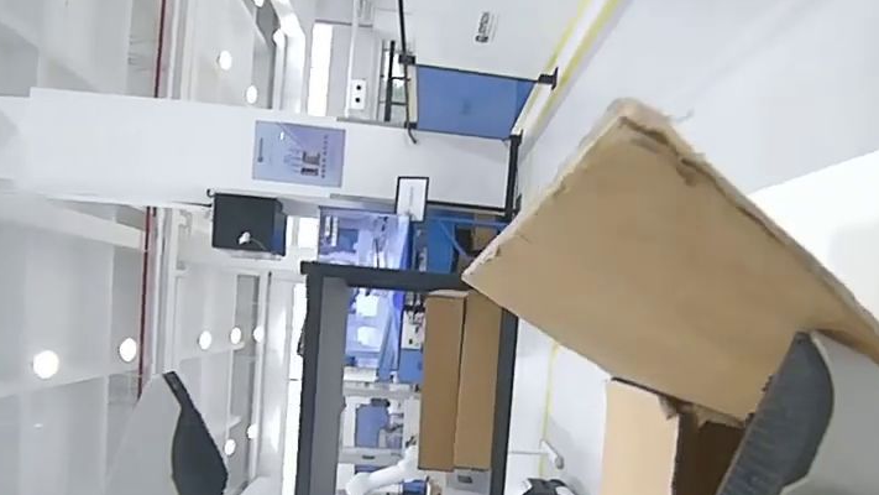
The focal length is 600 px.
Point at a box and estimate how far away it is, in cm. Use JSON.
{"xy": [460, 321], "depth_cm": 99.1}
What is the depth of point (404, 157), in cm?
374.0
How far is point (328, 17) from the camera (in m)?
5.716
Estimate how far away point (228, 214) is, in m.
3.875
